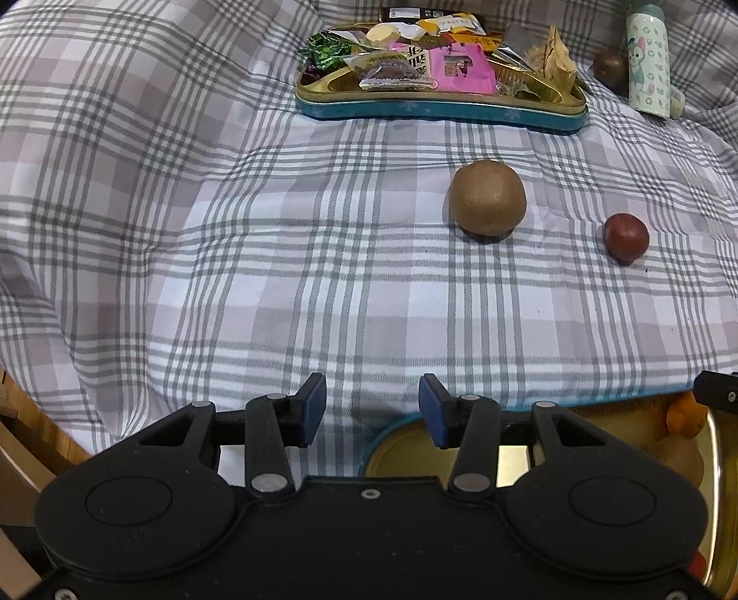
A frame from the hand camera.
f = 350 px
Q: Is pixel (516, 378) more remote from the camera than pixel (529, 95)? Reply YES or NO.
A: NO.
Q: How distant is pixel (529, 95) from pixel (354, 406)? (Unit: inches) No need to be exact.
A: 12
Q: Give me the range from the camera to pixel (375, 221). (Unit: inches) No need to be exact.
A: 10
